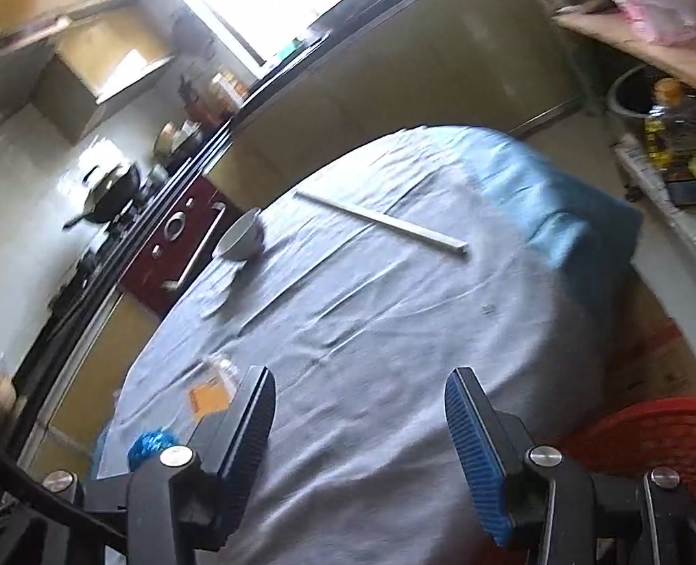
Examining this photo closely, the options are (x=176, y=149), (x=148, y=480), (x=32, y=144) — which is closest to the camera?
(x=148, y=480)

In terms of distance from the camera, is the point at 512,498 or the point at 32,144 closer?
the point at 512,498

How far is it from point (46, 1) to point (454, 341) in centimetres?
214.3

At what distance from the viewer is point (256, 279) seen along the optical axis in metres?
0.698

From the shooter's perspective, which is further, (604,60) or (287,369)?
(604,60)

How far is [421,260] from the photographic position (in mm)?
430

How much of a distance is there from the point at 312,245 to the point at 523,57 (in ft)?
4.016

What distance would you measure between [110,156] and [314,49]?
3.659 ft

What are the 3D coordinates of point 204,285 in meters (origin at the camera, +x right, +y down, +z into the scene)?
(-0.314, 0.009, 0.886)

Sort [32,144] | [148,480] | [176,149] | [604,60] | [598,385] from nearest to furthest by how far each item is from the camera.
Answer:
[148,480] < [598,385] < [604,60] < [32,144] < [176,149]

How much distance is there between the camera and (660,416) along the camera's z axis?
221 millimetres

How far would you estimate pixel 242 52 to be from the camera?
199.1 cm

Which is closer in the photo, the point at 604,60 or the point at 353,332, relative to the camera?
the point at 353,332

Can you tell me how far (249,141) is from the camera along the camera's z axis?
1719mm

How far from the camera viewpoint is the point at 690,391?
1.010 feet

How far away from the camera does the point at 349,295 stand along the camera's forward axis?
47.6 centimetres

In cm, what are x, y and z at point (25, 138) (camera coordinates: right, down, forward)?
(-141.6, -60.5, 136.2)

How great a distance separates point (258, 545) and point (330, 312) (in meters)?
0.265

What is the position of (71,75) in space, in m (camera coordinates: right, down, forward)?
(-1.168, -0.849, 1.333)

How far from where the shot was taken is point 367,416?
33.8 cm

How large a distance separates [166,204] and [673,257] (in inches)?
57.01

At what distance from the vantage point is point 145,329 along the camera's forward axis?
3.326ft

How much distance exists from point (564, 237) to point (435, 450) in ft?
0.629
